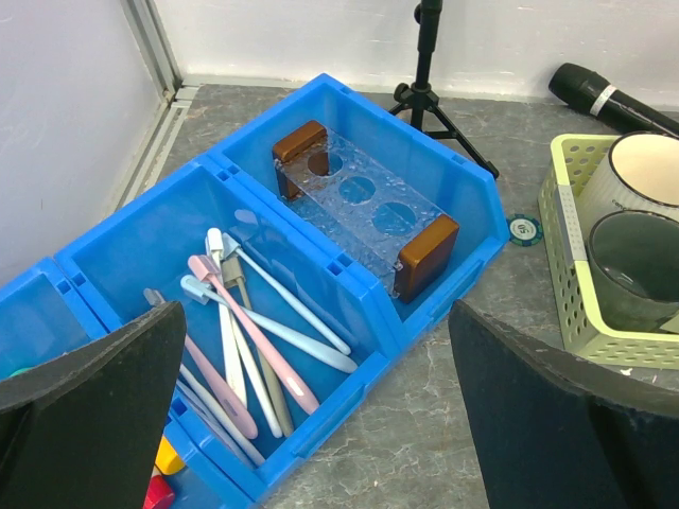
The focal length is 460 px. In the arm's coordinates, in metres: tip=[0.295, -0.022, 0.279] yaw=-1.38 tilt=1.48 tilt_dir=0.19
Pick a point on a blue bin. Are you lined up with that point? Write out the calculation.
Blue bin: at (32, 322)
Spot straight below the gripper: (335, 464)
Gap right in the image ≈ -0.242 m
Gap up in the image ≈ 0.098 m
Image right, in the arm's axes = (cos(yaw), sin(yaw)) = (cos(-1.38), sin(-1.38)) = (0.190, -0.982)
Image up, in the arm's axes = (-sin(yaw), cos(yaw)) = (0.982, 0.190)
Move = gap right * image right + gap up * image up = -0.242 * (0.190, -0.982) + 0.098 * (0.982, 0.190) = (0.050, 0.256) m
New position = tip + move = (0.295, -0.022) + (0.050, 0.256) = (0.345, 0.234) m
Length of the move = sqrt(0.050^2 + 0.256^2) = 0.261 m
Lined up (within 0.02 m)? 0.261 >= 0.02, so no
